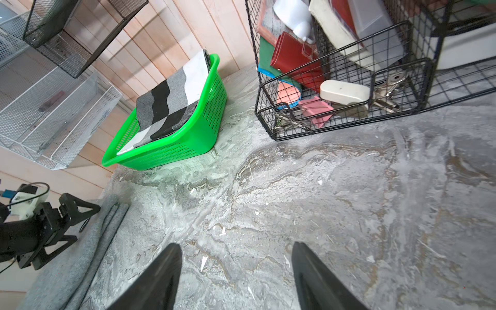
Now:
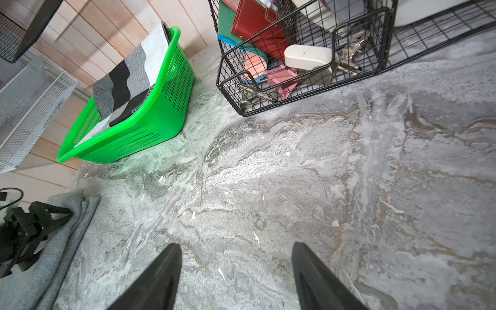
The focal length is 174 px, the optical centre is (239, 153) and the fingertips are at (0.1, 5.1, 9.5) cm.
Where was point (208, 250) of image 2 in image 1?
[238, 267]
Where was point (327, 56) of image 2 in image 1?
[364, 94]
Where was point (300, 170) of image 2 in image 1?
[333, 200]
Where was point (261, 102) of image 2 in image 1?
[293, 128]
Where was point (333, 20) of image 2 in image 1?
[371, 59]
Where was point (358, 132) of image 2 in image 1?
[395, 169]
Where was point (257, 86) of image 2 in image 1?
[292, 116]
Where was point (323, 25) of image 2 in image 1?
[359, 63]
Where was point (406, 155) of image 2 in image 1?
[448, 199]
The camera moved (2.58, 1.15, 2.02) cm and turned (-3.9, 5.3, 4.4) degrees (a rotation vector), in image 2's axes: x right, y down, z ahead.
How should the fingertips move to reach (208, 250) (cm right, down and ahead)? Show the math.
In image 1: (238, 267)
Lens distortion: small
With the camera's turn undone = (238, 267) rotated by (3.9, -5.3, -4.4) degrees = (230, 251)
Shift in x = 230 - 208 = 22 px
Pixels from centre = 230 - 239 = -9 px
Depth = (focal length * move right - pixels from centre * move ahead) / shift = (174 * 2.58 - (-9) * 2.02) / 22 = (448.92 - (-18.18)) / 22 = 467.1 / 22 = 21.2 cm
Right of the camera ≈ -3.7 cm
Down from the camera ≈ 11.1 cm
Offset = (right, down, depth) - fingertips = (-3.7, 11.1, 21.2) - (0.1, 5.1, 9.5) = (-3.8, 6.0, 11.7) cm
Between the fingers? no
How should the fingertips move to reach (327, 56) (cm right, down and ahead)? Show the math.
In image 1: (364, 94)
Lens distortion: small, but non-square pixels can throw off triangulation
Depth ≈ 20.9 cm
Right of the camera ≈ 10.7 cm
Down from the camera ≈ -10.9 cm
Offset = (right, down, depth) - fingertips = (10.7, -10.9, 20.9) - (0.1, 5.1, 9.5) = (10.6, -16.0, 11.4) cm
Between the fingers? no
